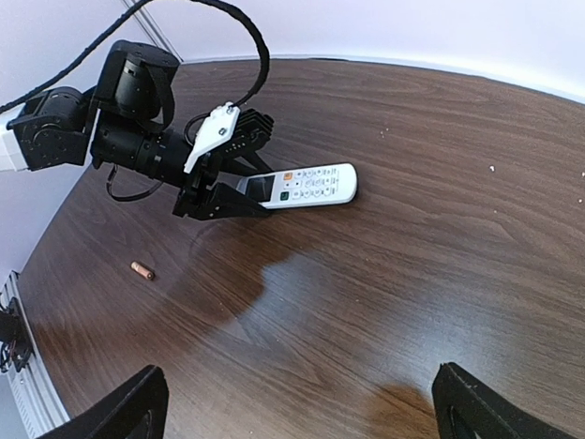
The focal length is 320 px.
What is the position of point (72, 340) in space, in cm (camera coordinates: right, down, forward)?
(-34.2, 18.7, 38.8)

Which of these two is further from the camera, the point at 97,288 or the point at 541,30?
the point at 97,288

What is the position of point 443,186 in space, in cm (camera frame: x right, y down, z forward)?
(15.7, -3.5, 30.4)

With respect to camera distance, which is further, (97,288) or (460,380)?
(97,288)

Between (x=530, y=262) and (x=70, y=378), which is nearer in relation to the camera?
(x=530, y=262)

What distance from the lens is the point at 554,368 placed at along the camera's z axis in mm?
179

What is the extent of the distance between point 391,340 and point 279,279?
12.8cm

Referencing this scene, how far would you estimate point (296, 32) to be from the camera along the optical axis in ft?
1.670

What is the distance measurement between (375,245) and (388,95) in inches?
8.88

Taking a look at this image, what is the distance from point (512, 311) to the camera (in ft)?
0.719

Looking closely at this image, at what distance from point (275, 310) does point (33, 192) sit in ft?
2.174

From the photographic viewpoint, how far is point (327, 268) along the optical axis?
307mm

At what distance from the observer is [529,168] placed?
273 mm

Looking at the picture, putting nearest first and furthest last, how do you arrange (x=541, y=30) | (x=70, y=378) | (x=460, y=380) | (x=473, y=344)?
(x=460, y=380) < (x=473, y=344) < (x=541, y=30) < (x=70, y=378)

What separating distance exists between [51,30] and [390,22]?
2.409ft

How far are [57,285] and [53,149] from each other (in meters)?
0.368

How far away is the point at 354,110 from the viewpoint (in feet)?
1.341

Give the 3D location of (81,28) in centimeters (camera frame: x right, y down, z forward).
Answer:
(-51.8, -46.4, 55.9)

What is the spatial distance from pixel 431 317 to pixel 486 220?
109mm

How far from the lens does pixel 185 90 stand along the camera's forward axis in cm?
64.0

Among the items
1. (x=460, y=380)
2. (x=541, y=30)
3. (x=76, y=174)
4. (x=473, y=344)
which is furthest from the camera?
(x=76, y=174)

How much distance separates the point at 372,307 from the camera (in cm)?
27.1

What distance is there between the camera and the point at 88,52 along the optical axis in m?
0.224
